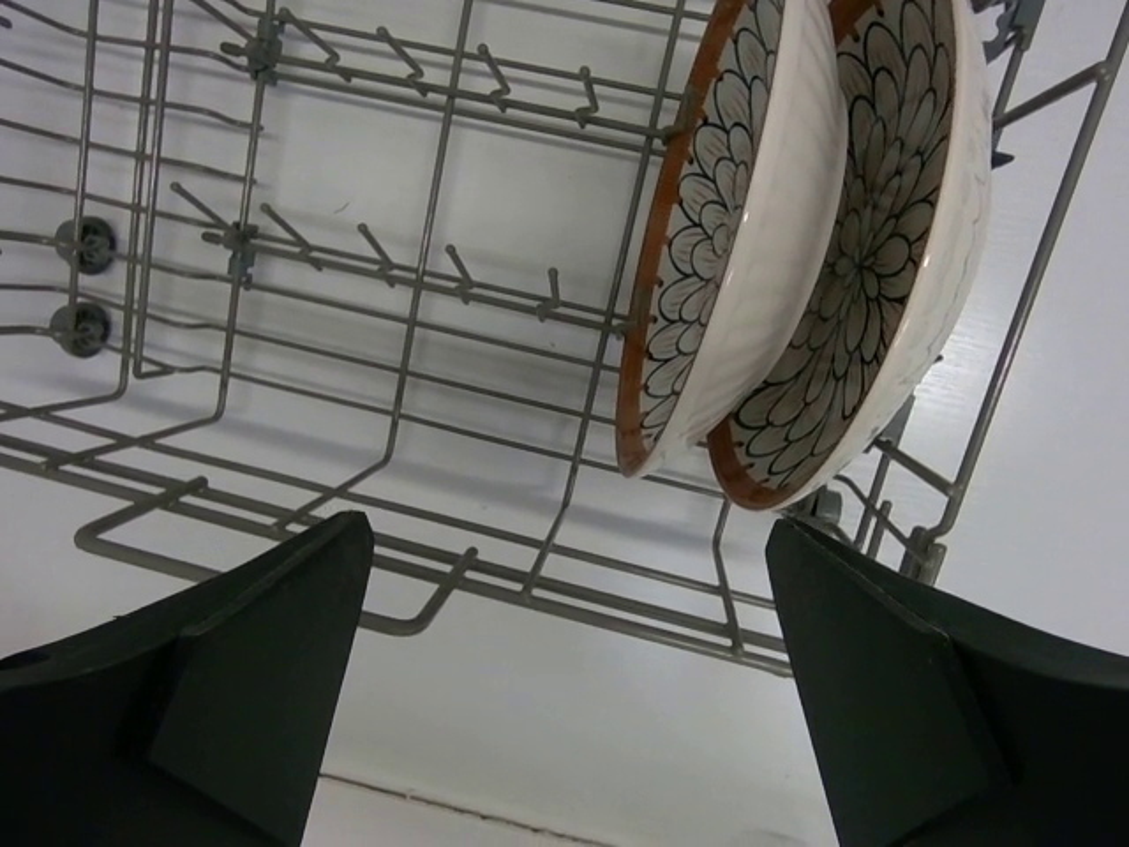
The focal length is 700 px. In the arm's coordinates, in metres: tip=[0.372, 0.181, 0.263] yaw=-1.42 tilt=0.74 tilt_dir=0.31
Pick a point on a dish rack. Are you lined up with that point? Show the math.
Dish rack: pixel (471, 449)
Going straight down, the gripper lands at: (623, 431)
Offset right in the image: about -0.100 m
Offset up in the image: about -0.022 m
Image right, in the arm's axes = (cos(yaw), sin(yaw)) = (cos(-1.42), sin(-1.42)) = (0.150, -0.989)
Image up, in the arm's axes = (-sin(yaw), cos(yaw)) = (0.989, 0.150)
Move = offset right * image right + offset up * image up = -0.100 * (0.150, -0.989) + (-0.022) * (0.989, 0.150) = (-0.037, 0.096) m
Target = tip + move = (0.372, 0.181) + (-0.037, 0.096) = (0.335, 0.277) m
Distance to move = sqrt((-0.037)^2 + 0.096^2) = 0.103 m
Lined up (within 0.02 m)? 0.103 >= 0.02, so no
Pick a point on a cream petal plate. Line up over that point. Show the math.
Cream petal plate: pixel (895, 228)
Going straight down, the gripper lands at: (623, 431)
Offset right in the image: about 0.104 m
Offset up in the image: about 0.082 m
Image right, in the arm's axes = (cos(yaw), sin(yaw)) = (cos(-1.42), sin(-1.42)) = (0.150, -0.989)
Image up, in the arm's axes = (-sin(yaw), cos(yaw)) = (0.989, 0.150)
Move = offset right * image right + offset up * image up = 0.104 * (0.150, -0.989) + 0.082 * (0.989, 0.150) = (0.097, -0.091) m
Target = tip + move = (0.372, 0.181) + (0.097, -0.091) = (0.469, 0.090) m
Distance to move = sqrt(0.097^2 + (-0.091)^2) = 0.133 m
Lined up to begin with (within 0.02 m)? 0.133 >= 0.02, so no
